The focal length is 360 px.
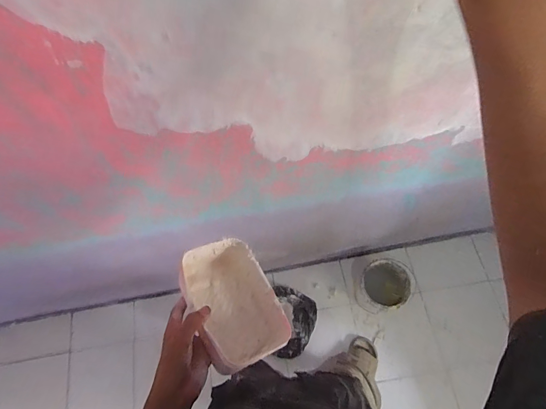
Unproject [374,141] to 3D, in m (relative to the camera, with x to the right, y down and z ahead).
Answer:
(0.211, -0.132, 0.740)

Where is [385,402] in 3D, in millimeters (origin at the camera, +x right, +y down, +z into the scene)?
(444, 780, 1402)

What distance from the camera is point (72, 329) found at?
1.57 m

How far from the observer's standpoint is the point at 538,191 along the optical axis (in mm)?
282

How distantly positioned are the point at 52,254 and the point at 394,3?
157.4 cm

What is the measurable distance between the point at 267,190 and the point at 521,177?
0.63m

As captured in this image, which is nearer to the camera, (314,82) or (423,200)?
(314,82)

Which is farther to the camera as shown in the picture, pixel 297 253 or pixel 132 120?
pixel 297 253

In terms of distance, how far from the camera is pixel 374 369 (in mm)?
1485

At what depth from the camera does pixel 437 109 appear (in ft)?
2.17

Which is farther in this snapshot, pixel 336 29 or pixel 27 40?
pixel 336 29

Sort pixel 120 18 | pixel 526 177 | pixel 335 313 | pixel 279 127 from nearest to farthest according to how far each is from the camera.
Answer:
pixel 526 177
pixel 120 18
pixel 279 127
pixel 335 313

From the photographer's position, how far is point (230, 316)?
1.893 feet

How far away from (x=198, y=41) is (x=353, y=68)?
0.755ft

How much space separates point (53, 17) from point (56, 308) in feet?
5.24

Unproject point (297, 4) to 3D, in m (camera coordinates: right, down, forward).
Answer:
(0.027, -0.229, 0.407)

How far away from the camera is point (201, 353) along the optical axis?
0.51 meters

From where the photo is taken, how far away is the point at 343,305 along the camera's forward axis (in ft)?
5.23

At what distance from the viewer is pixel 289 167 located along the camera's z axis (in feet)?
2.53

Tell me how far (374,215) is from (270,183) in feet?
1.75

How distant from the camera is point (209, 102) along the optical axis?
1.775ft

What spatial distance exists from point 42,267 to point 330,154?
1.39 m

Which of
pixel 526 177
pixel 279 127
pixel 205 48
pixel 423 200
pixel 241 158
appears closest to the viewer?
pixel 526 177
